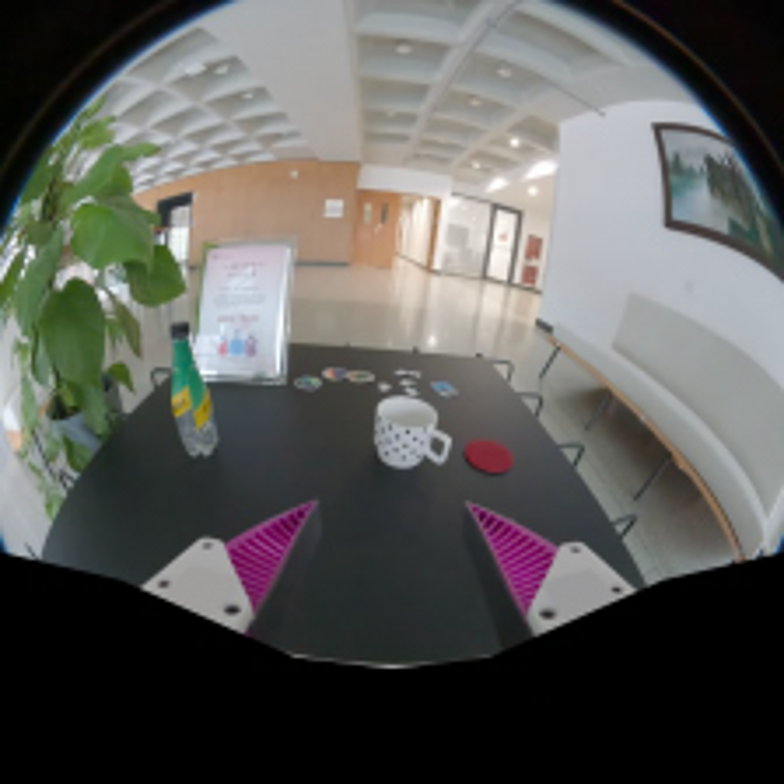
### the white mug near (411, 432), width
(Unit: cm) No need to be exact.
About 10 cm

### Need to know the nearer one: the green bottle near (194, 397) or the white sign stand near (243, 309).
The green bottle

